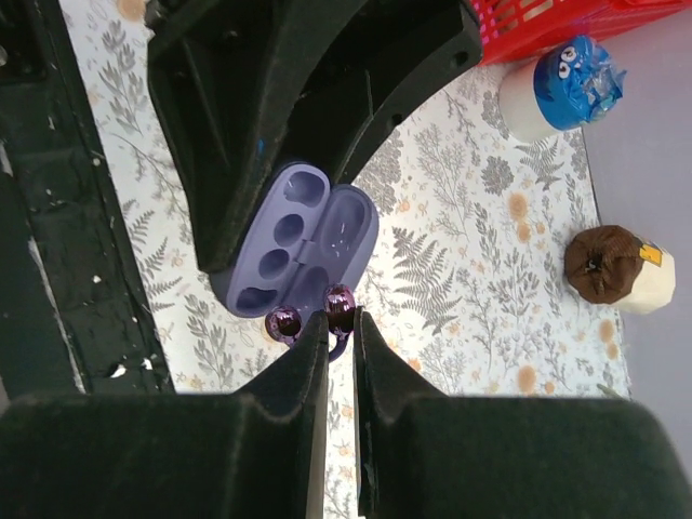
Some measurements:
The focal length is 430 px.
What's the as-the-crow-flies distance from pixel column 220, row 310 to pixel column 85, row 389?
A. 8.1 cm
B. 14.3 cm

B. 14.3 cm

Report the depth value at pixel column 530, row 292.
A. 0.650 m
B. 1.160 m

A. 0.650 m

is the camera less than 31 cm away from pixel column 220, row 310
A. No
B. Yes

A. No

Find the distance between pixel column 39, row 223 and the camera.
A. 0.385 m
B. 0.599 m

A. 0.385 m

